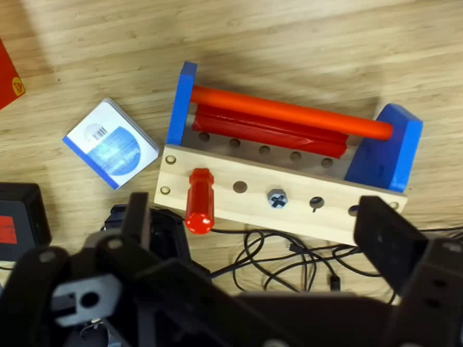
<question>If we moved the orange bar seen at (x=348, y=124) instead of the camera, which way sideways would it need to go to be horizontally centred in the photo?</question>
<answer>Left.</answer>
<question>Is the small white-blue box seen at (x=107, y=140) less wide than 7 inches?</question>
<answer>Yep.</answer>
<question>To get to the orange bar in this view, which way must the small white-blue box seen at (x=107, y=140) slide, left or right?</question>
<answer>Right.</answer>
